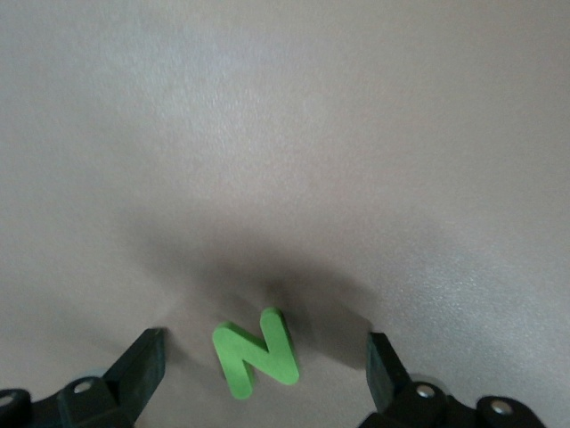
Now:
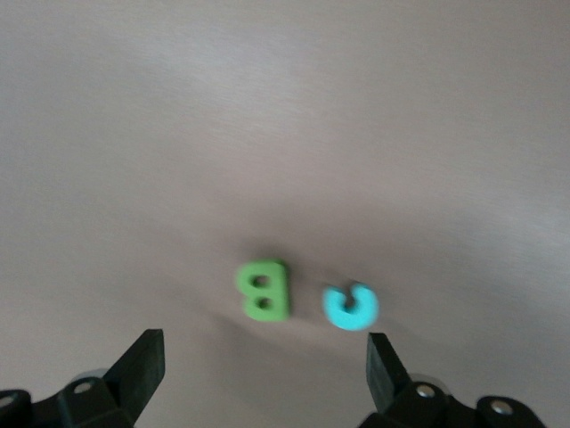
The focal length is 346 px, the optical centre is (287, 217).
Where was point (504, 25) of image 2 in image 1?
[423, 218]
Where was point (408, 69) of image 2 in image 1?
[318, 242]
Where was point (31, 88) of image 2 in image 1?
out of view
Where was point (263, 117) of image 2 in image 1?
[146, 262]
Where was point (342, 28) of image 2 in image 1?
[253, 182]
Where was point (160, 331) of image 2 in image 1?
on the gripper
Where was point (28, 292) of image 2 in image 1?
out of view
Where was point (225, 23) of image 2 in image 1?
[119, 147]
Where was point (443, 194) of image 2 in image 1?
[336, 381]
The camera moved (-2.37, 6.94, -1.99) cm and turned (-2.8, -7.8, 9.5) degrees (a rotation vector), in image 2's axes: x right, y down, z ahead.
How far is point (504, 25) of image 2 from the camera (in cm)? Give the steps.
In image 1: (423, 218)
Lens distortion: small
Corrected for the turn = (423, 218) rotated by (2.8, 7.8, -9.5) degrees = (478, 173)
Disparity in y = 173 - 25 = 148 px
Pixels from centre = 173 - 217 = -44 px
Depth = (focal length · move down - pixels from centre · move ahead) / disparity = (346 · 6.94 - (-44) · (-1.99)) / 148 = (2401.24 - 87.56) / 148 = 2313.68 / 148 = 15.6 cm
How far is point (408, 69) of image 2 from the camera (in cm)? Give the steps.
In image 1: (318, 242)
Lens distortion: small
Corrected for the turn = (318, 242) rotated by (2.8, 7.8, -9.5) degrees = (368, 216)
Disparity in y = 216 - 69 = 147 px
Pixels from centre = 216 - 217 = -1 px
Depth = (focal length · move down - pixels from centre · move ahead) / disparity = (346 · 6.94 - (-1) · (-1.99)) / 147 = (2401.24 - 1.99) / 147 = 2399.25 / 147 = 16.3 cm
